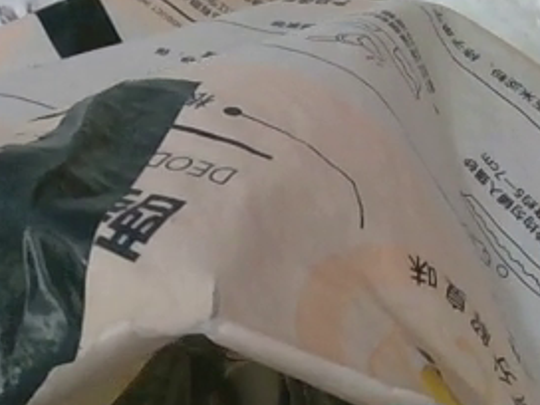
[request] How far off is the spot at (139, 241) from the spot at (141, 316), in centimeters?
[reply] 1.1 centimeters
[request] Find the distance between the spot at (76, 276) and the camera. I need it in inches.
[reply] 3.8 inches or so.
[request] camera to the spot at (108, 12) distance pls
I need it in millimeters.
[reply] Around 213 millimeters.
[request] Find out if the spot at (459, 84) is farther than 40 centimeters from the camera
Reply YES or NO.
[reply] NO.
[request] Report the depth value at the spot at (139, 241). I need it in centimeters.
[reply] Estimated at 9.9 centimeters.
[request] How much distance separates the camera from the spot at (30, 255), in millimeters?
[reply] Roughly 99 millimeters from the viewpoint.
